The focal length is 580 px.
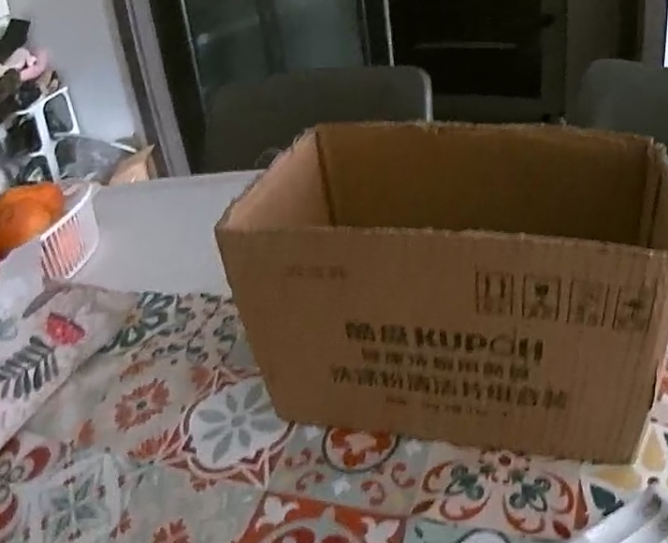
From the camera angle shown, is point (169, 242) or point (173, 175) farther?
point (173, 175)

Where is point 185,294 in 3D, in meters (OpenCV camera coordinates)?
(-0.144, 0.017, 0.552)

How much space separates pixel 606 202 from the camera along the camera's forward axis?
0.352 meters

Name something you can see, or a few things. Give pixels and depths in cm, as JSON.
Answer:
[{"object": "floral tissue pack", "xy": [22, 355], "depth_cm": 43.5}, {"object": "open cardboard box", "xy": [462, 308], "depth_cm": 26.9}, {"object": "white battery charger", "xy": [649, 542], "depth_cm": 23.8}]

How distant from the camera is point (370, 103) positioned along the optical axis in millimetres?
767

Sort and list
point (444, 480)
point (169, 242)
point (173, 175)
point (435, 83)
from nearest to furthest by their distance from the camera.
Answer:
point (444, 480), point (169, 242), point (173, 175), point (435, 83)

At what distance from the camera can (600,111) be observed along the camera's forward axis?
0.754 metres

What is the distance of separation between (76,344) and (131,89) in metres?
1.585

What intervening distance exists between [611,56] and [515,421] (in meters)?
1.474

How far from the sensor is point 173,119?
6.279ft

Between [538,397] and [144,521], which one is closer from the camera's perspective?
[538,397]

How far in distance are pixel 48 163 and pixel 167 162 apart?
0.433m

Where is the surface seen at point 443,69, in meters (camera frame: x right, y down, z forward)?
(0.595, -1.237, 3.293)

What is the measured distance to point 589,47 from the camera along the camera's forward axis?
1.435 m

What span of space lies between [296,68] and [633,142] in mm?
1527

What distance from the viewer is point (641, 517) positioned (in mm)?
251

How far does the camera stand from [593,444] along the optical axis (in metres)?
0.288

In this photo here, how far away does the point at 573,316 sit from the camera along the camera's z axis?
0.247 metres
